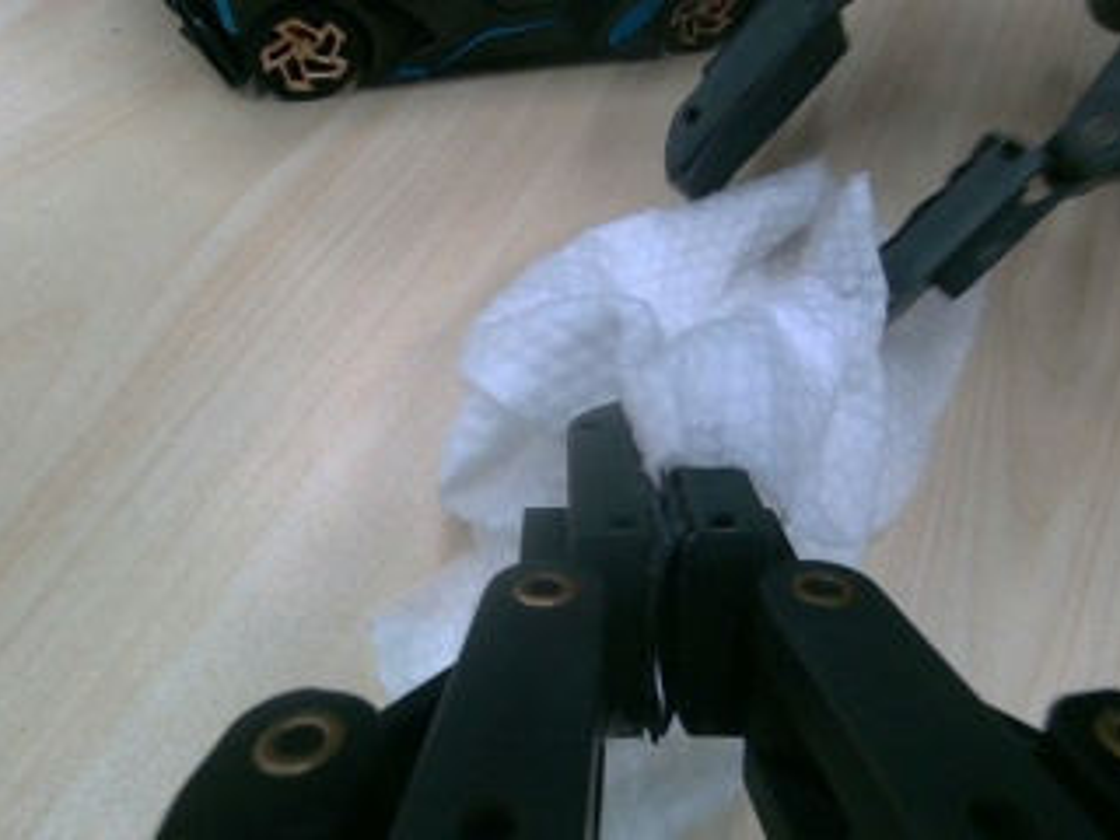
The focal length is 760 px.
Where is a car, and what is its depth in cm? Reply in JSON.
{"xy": [316, 47], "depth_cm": 14.3}
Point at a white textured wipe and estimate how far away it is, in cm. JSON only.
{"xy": [722, 260], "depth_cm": 11.7}
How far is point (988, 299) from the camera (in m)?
0.169
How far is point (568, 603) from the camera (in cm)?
6.8
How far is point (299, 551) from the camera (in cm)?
11.7
